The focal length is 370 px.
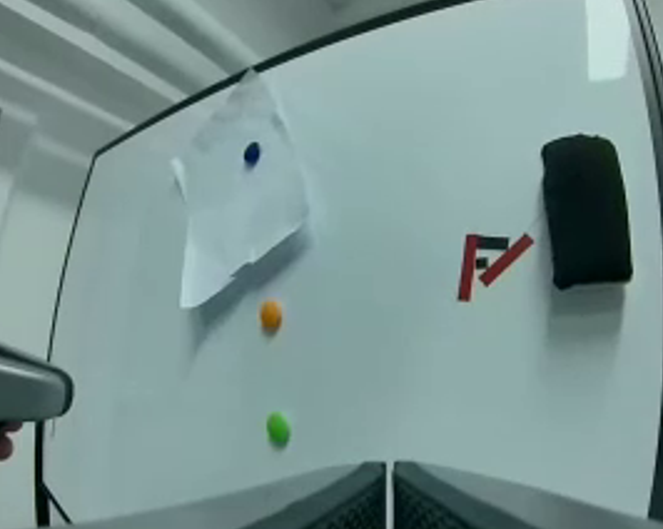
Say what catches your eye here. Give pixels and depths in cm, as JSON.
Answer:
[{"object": "black eraser", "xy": [586, 210], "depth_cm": 21.6}]

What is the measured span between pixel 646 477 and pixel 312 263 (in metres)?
0.350

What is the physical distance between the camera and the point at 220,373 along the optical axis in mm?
447

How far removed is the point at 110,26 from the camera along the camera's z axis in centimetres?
86.7

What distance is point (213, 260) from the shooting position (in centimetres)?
48.3

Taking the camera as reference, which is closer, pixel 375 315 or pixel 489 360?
pixel 489 360

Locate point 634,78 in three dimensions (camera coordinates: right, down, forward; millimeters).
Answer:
(254, -165, 243)

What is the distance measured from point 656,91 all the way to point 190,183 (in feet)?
1.994

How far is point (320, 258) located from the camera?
0.395 metres

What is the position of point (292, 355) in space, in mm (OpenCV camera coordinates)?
(-41, 94, 385)

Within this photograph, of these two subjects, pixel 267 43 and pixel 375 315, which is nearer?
pixel 375 315

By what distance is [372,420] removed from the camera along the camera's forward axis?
315 millimetres

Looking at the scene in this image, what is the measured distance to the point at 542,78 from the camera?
295 mm

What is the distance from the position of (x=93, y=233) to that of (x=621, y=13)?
102.6 cm

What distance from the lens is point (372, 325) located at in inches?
13.33

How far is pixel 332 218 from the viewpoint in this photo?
399 millimetres

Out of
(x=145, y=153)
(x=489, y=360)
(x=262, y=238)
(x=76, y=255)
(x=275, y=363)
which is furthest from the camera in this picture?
(x=76, y=255)

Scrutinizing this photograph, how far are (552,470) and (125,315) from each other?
666mm
